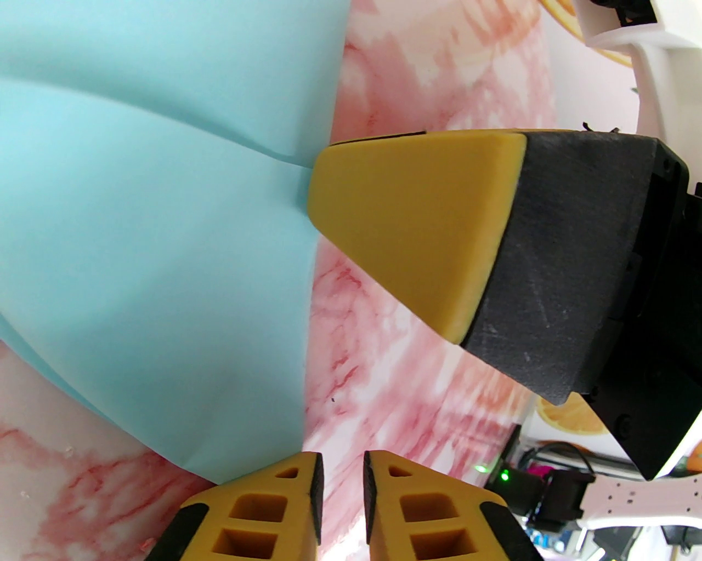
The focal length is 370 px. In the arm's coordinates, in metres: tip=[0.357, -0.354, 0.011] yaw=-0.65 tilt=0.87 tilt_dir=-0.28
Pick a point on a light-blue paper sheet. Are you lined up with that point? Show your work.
Light-blue paper sheet: at (164, 131)
Going straight down, the gripper lands at: (305, 445)
Gap right in the picture ≈ -0.034 m
Gap up in the picture ≈ 0.077 m
Picture right, in the arm's axes = (cos(yaw), sin(yaw)) = (cos(-0.65), sin(-0.65)) = (0.796, -0.605)
Picture up, in the arm's axes = (-sin(yaw), cos(yaw)) = (0.605, 0.796)
Move = gap right × picture right + gap up × picture up = -0.034 × (0.796, -0.605) + 0.077 × (0.605, 0.796) = (0.020, 0.082) m
Goal = tip + move = (0.357, -0.354) + (0.020, 0.082) = (0.377, -0.272) m
Length of the move = √(0.020² + 0.082²) = 0.084 m
Lined up (within 0.02 m)? 0.084 ≥ 0.02, so no
